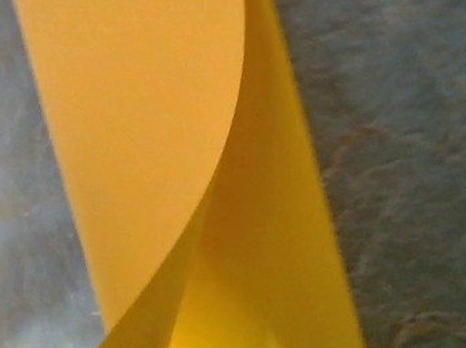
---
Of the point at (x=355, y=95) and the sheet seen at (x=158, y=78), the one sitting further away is the sheet seen at (x=158, y=78).
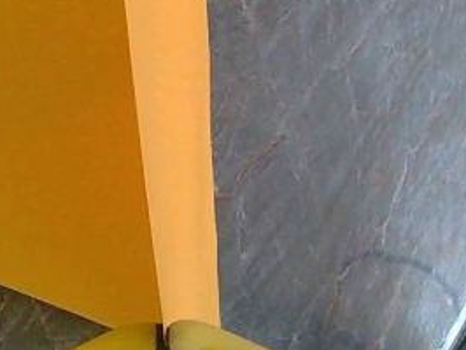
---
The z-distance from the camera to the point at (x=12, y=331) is 0.138 m.
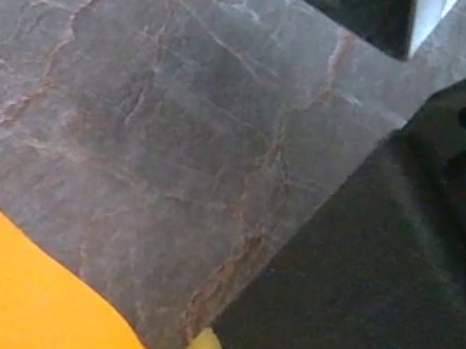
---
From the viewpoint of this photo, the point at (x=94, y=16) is 0.152 m away.
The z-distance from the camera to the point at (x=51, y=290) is 0.124 m.
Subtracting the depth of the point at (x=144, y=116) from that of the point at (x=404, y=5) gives -0.027 m.
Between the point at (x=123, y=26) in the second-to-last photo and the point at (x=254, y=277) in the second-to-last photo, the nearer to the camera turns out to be the point at (x=123, y=26) in the second-to-last photo.
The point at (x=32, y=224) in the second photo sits 0.085 m from the camera.
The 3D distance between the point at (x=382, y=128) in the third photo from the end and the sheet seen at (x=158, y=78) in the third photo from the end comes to 0.053 m.
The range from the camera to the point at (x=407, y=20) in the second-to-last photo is 0.286 m.
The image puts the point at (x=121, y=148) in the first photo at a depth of 0.128 m.
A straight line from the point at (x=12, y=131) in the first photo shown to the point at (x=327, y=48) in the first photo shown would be 0.178 m long.
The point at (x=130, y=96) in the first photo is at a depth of 0.117 m.
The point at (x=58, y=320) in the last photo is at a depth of 0.122 m.
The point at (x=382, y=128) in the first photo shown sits 0.066 m from the camera.
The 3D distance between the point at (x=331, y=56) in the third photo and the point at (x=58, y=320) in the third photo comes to 0.094 m.
